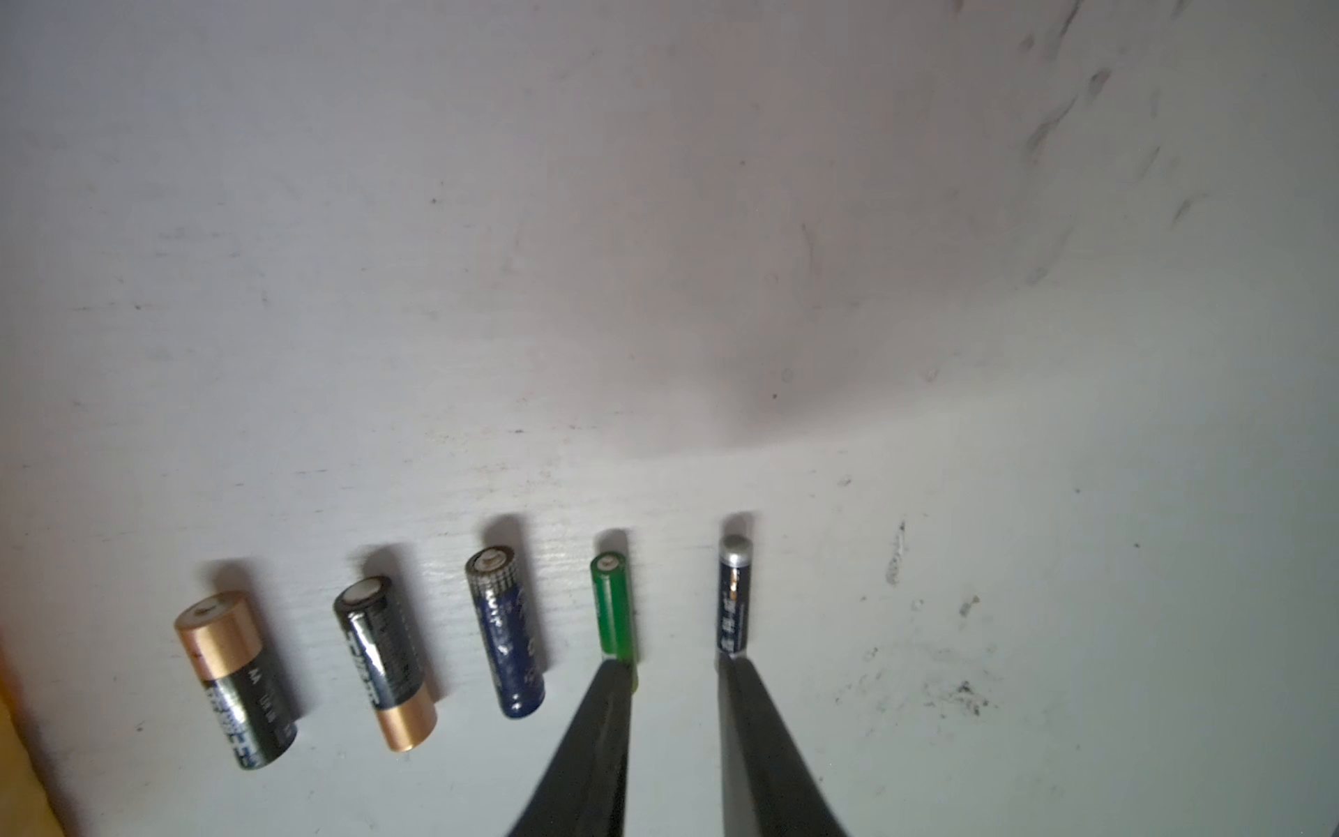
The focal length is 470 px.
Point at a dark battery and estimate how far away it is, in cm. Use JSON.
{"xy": [490, 570], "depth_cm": 12.3}
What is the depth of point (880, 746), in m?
0.169
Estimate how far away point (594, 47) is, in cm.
9.9
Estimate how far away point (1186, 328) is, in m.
0.129
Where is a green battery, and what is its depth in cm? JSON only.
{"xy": [611, 562], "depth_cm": 13.1}
